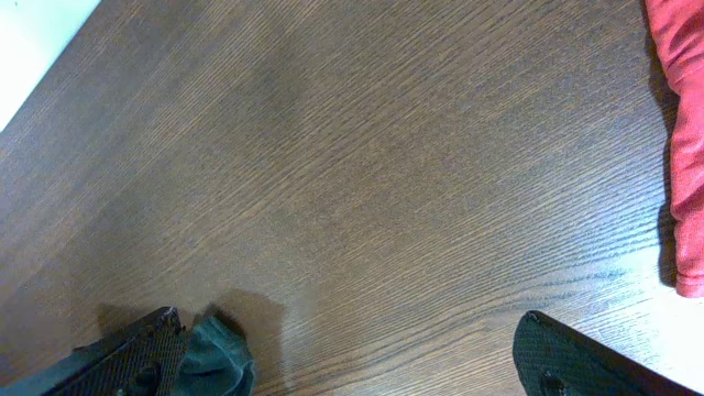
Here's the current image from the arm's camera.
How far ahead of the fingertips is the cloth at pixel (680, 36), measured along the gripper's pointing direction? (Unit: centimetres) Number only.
14.7

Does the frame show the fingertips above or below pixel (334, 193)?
below

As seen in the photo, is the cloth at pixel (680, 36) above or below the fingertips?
above

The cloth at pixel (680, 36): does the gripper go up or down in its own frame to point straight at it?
up

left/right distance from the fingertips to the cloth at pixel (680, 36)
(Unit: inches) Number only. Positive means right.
7.3

